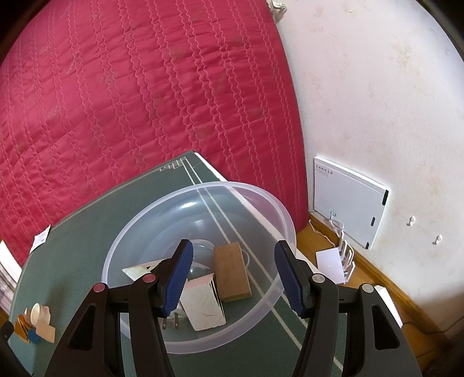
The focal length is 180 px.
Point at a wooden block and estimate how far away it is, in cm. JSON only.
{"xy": [232, 273], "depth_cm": 15.2}
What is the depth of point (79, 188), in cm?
45.8
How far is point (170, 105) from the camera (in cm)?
50.1
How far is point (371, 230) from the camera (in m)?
0.578
